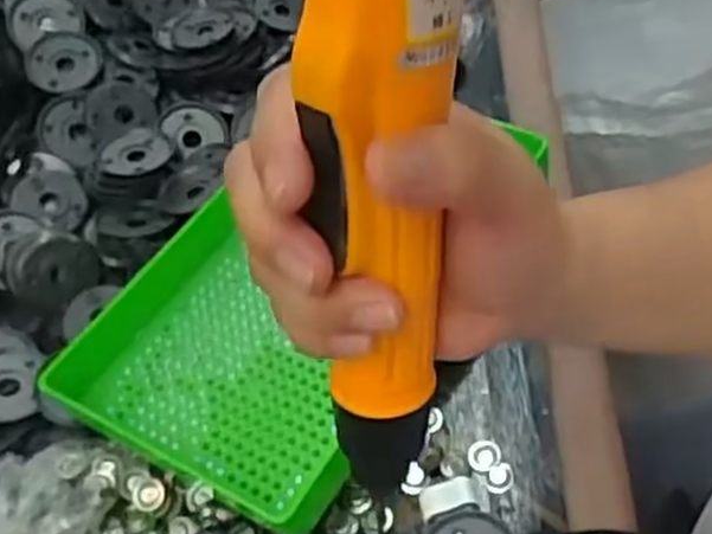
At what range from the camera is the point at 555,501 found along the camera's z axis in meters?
0.415

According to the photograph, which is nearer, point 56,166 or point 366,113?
point 366,113

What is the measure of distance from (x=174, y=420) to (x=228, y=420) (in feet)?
0.082

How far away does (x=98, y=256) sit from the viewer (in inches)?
20.79

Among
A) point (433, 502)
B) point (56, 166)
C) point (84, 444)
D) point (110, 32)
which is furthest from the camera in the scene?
point (110, 32)

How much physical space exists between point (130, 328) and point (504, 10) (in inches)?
13.21

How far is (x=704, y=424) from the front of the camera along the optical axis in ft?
1.707

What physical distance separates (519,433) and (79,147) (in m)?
0.311

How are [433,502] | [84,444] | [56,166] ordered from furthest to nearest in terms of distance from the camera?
[56,166] → [84,444] → [433,502]

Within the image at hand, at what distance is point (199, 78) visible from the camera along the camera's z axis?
59.0 cm

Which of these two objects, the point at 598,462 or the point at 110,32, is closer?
the point at 598,462

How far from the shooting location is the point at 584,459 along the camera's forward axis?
0.415m

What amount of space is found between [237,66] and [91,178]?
0.117 metres

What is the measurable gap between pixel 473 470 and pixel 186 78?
31.0cm

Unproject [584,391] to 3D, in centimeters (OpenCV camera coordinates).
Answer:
(10.7, 5.8, 41.7)

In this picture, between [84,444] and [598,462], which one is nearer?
[598,462]

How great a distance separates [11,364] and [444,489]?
0.753 feet

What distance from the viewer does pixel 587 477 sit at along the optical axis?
413mm

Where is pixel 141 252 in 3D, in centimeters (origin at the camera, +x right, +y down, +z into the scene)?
(-11.4, -0.8, 52.5)

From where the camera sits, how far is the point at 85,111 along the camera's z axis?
1.881 ft

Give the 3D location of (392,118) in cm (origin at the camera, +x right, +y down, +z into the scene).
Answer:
(0.9, -3.5, 21.7)

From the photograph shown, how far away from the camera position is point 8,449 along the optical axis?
18.59 inches

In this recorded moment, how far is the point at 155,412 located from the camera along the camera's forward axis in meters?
0.464
